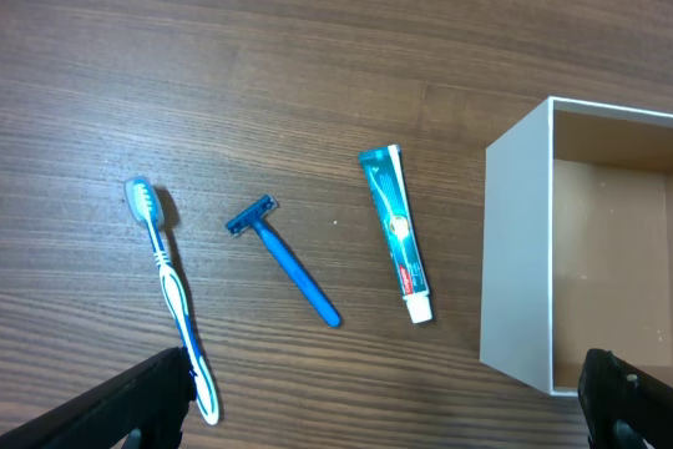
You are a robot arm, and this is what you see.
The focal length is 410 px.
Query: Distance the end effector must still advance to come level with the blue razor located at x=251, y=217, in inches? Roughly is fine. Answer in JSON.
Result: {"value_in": 8}
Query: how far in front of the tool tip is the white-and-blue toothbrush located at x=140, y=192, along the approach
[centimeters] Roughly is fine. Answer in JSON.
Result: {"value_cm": 20}
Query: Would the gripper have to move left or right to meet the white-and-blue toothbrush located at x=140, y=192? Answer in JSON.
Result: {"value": "left"}
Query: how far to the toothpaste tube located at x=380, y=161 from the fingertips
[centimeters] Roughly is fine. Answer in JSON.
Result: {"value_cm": 25}
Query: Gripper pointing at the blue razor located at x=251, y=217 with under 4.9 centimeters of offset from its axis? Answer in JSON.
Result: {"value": false}
